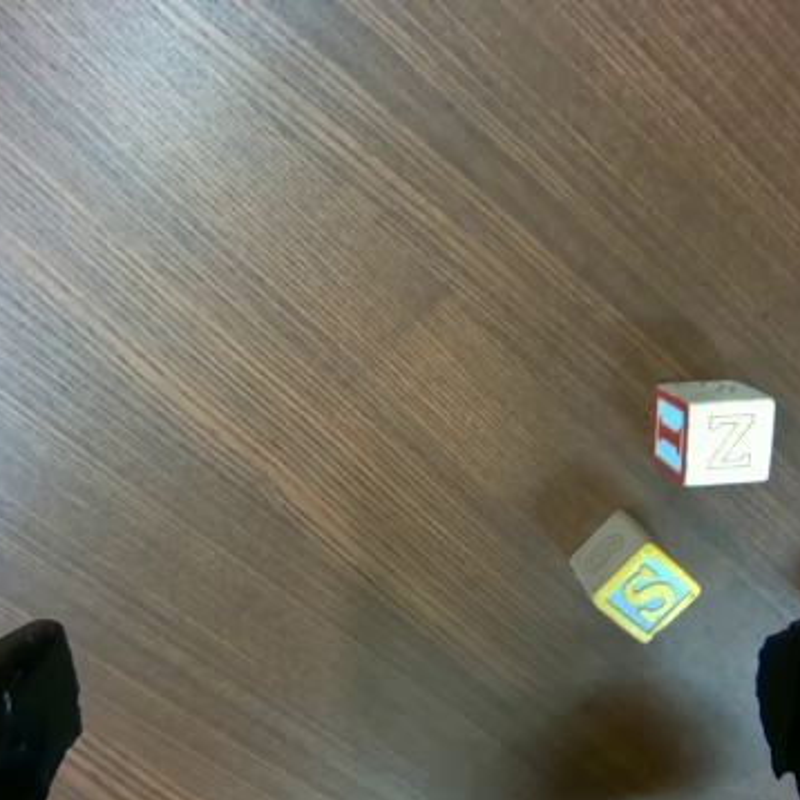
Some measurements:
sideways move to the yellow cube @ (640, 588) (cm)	7.3 right
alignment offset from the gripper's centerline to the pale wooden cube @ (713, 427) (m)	0.095 right / 0.042 down
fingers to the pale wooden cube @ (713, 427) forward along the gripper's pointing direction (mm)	145
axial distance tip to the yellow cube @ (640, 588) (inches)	5.1
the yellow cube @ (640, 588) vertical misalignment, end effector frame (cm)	9.8 down
